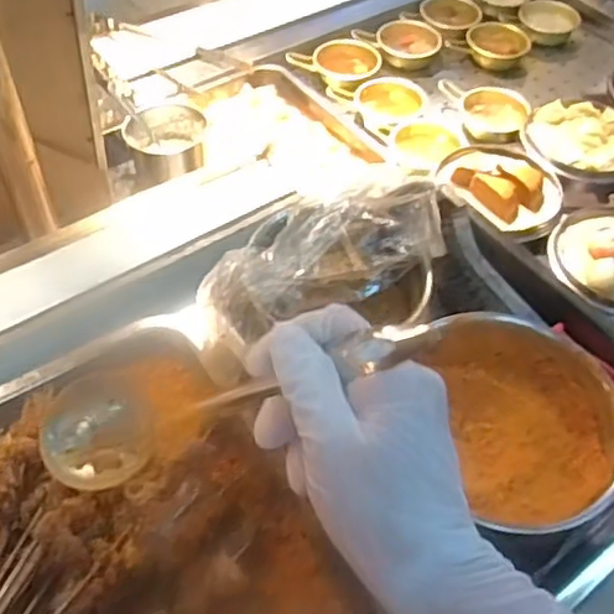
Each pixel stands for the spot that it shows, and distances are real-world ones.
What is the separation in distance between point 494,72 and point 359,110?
0.948ft

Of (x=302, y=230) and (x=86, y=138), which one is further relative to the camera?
(x=86, y=138)

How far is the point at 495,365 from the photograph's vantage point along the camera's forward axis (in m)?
0.537

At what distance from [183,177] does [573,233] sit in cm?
50.2

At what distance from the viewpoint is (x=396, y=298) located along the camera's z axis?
604mm

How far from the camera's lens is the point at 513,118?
1172 millimetres

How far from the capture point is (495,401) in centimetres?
51.4

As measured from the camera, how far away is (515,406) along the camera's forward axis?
510 millimetres

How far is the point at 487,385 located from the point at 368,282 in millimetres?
115

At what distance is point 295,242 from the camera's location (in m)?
0.545

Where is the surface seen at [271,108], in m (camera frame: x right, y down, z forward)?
(-0.057, -0.321, 1.220)

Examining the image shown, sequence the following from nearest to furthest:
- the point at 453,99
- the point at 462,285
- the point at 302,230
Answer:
the point at 302,230 → the point at 462,285 → the point at 453,99

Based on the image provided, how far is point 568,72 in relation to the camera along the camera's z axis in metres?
1.266

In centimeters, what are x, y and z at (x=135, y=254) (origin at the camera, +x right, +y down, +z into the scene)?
(-15.6, -5.0, 71.3)

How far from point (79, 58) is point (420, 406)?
559 millimetres

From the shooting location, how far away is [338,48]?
1.263 m

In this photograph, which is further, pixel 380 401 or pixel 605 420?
pixel 605 420

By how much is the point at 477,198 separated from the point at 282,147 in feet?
1.071

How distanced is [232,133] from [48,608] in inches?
34.40

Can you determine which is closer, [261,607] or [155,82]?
[261,607]

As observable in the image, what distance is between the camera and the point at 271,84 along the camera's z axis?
1.240 m

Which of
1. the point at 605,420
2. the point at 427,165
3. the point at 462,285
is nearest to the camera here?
the point at 605,420

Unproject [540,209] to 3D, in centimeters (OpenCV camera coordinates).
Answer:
(32.1, -13.4, 103.4)
